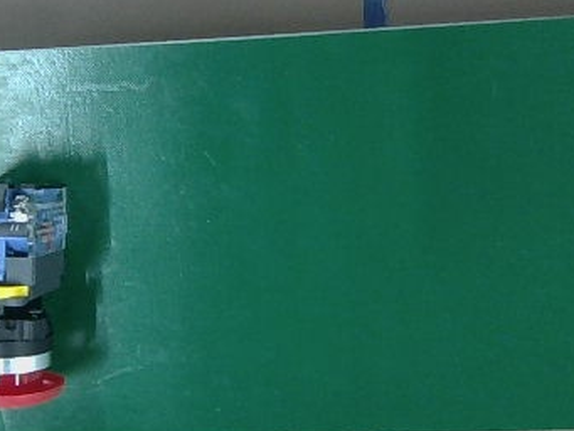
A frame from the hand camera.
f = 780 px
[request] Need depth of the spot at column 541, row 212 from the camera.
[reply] ~28.7cm
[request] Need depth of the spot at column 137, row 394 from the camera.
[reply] ~29.6cm
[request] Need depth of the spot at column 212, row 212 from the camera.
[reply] ~29.0cm
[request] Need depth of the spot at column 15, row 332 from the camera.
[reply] ~28.0cm
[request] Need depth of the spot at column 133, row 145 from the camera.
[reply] ~28.9cm
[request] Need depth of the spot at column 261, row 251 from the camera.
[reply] ~29.1cm
